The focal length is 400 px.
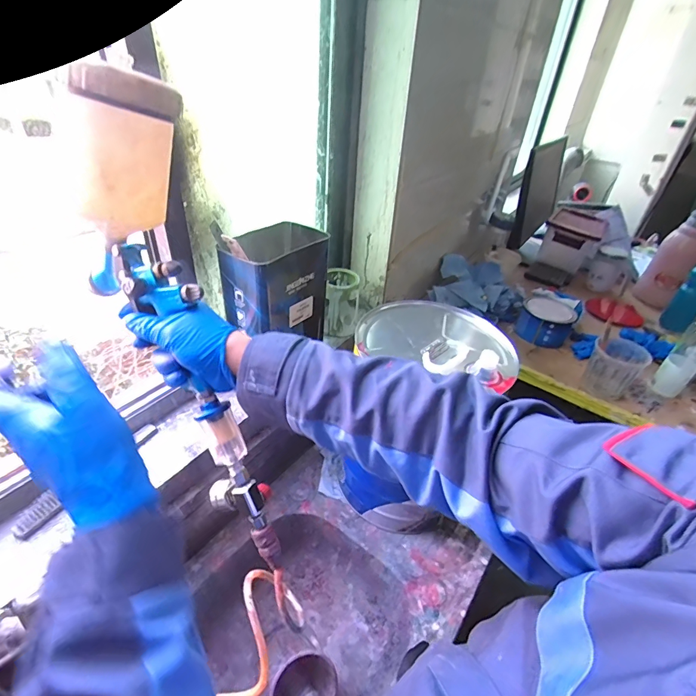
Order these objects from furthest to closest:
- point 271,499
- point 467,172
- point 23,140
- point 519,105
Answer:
point 519,105
point 467,172
point 23,140
point 271,499

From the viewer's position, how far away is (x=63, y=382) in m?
0.261

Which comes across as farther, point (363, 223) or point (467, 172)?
point (467, 172)

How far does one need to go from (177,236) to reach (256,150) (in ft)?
1.301

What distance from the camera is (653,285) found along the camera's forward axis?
131.0cm

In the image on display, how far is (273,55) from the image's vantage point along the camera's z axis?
2.487ft

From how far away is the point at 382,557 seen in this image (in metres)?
0.689

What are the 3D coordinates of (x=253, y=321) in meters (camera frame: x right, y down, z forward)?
(-0.149, -0.042, 0.624)

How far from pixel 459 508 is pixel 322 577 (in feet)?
1.832

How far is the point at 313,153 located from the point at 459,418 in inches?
26.40

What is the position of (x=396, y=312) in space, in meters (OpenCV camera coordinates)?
(0.083, -0.061, 0.683)

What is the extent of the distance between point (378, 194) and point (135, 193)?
0.571 metres

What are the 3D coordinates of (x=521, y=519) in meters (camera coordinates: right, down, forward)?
(0.120, 0.119, 0.273)

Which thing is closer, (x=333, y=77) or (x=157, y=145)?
(x=157, y=145)

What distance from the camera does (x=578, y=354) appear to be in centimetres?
102.6

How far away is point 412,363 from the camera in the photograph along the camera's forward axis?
1.185 feet

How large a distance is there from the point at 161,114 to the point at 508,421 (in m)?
0.383

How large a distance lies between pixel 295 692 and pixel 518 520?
0.558m

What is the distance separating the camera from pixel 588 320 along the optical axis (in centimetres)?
115.3

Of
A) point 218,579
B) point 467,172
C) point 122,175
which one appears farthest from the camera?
point 467,172

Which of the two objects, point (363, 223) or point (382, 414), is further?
point (363, 223)

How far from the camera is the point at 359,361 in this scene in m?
0.356

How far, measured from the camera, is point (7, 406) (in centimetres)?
27.1
